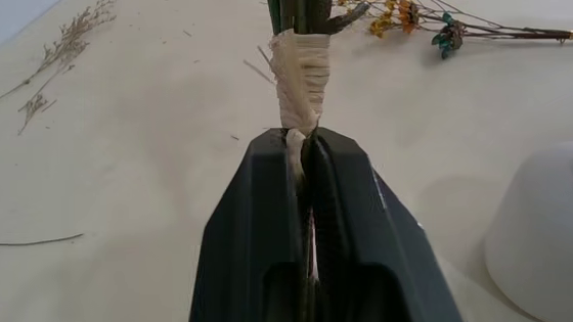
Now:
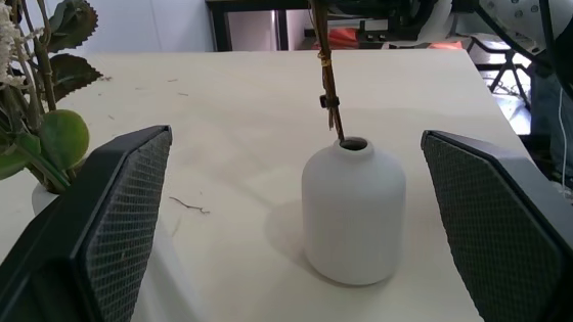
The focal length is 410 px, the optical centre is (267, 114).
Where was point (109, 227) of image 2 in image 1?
on the gripper
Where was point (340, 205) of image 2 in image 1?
[551, 262]
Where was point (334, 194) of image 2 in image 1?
[545, 247]
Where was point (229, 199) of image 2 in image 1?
hidden
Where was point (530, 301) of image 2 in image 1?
on the gripper
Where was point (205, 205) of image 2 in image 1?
hidden
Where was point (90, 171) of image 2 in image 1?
on the gripper
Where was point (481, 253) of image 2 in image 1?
on the gripper
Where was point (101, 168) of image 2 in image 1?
on the gripper
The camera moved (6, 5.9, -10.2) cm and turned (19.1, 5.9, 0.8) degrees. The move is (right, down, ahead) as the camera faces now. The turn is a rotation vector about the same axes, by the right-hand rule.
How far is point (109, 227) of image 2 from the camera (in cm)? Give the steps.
Match in image 1: it moves with the camera, so can't triangulate
Depth by eye ~ 6.6 cm
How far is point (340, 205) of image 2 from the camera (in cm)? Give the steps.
Match in image 1: (551, 262)
Lens distortion: too large to triangulate
Depth by eye ~ 25.5 cm
